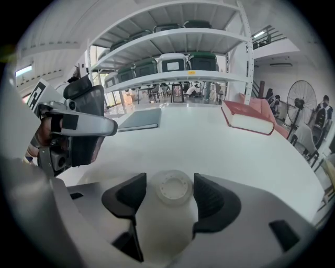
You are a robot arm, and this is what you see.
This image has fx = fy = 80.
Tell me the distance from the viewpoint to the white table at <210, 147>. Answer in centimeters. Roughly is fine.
It's about 17 cm away.
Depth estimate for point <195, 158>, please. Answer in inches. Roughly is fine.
Roughly 6 in from the viewpoint.
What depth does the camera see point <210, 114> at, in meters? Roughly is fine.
Approximately 0.35 m.
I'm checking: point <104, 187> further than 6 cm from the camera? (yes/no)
Yes.
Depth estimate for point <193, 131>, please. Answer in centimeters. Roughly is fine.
It's roughly 23 cm from the lens.
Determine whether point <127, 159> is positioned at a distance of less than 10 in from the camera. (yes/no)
Yes.
